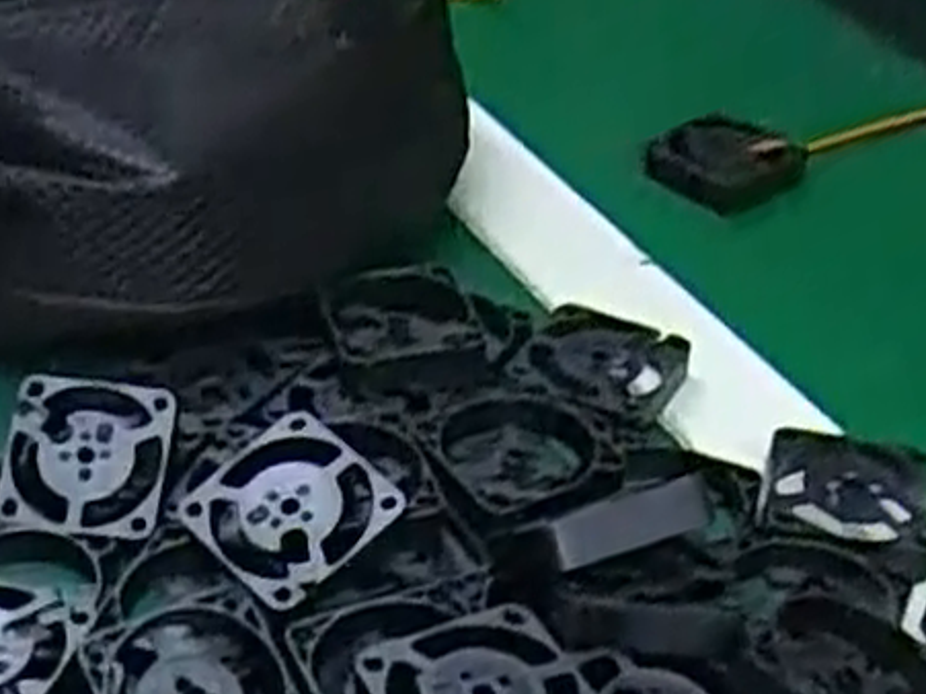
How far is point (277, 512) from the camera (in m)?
0.345
